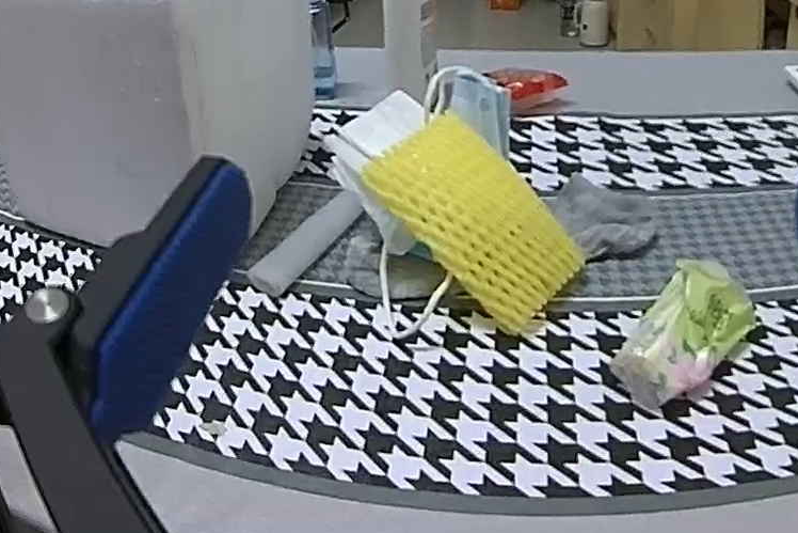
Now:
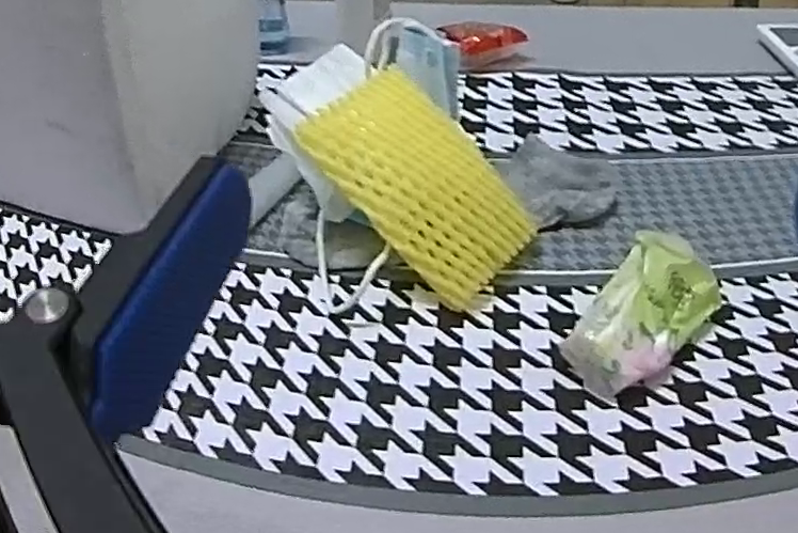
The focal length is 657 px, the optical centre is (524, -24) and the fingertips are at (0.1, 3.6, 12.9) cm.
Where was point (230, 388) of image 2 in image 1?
[302, 407]
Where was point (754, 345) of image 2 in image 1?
[787, 361]
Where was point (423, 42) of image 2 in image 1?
[476, 88]
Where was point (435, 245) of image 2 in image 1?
[494, 274]
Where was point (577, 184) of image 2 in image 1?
[620, 218]
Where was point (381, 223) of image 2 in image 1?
[444, 255]
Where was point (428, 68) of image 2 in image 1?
[481, 113]
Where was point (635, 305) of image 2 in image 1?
[679, 324]
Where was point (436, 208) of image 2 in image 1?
[494, 241]
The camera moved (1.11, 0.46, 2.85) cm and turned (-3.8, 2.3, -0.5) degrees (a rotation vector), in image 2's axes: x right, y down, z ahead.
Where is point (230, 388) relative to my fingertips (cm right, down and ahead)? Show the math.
Match in image 1: (302, 407)
Lens distortion: too large to triangulate
Depth by eye ≈ 20.5 cm
Right of the camera ≈ -11.8 cm
Down from the camera ≈ 16.5 cm
From the fingertips = (right, down, depth) - fingertips = (-11.8, 16.5, 20.5) - (0.1, 3.6, 12.9) = (-11.9, 12.9, 7.6) cm
Between the fingers? no
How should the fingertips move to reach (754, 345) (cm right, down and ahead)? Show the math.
Match in image 1: (787, 361)
Lens distortion: too large to triangulate
Depth by eye ≈ 24.2 cm
Right of the camera ≈ 10.1 cm
Down from the camera ≈ 16.2 cm
From the fingertips = (right, down, depth) - fingertips = (10.1, 16.2, 24.2) - (0.1, 3.6, 12.9) = (10.0, 12.6, 11.3) cm
Between the fingers? no
